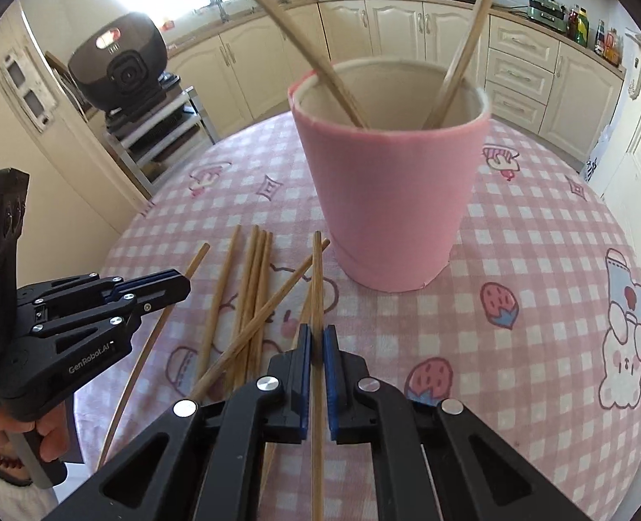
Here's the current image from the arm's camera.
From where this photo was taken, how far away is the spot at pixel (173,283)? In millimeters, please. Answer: approx. 156 mm
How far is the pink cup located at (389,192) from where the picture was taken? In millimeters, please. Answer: approx. 87 mm
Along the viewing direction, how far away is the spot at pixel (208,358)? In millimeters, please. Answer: approx. 154 mm
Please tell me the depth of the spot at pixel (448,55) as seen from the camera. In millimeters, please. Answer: approx. 1113 mm
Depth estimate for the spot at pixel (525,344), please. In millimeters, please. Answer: approx. 119 mm
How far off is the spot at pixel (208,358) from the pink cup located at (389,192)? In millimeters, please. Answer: approx. 145 mm
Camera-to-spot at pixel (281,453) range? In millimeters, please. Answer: approx. 118 mm
